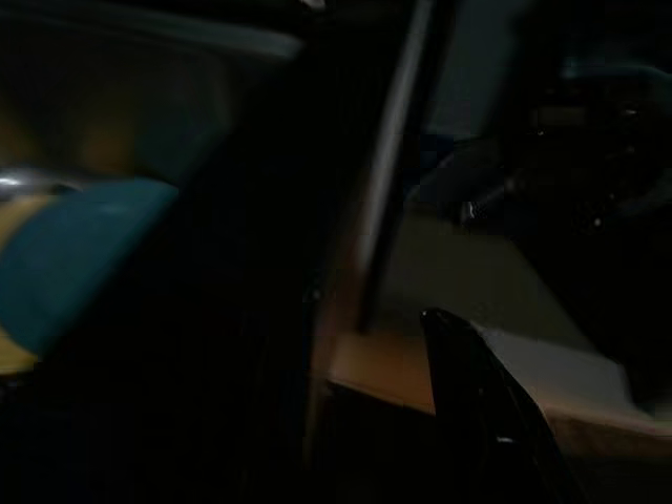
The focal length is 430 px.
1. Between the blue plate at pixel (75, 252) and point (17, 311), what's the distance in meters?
Roughly 0.075 m.
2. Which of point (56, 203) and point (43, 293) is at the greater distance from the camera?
That's point (56, 203).
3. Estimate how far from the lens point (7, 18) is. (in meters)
Somewhere near 0.384 m.
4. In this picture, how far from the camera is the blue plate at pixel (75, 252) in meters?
0.414 m from the camera.
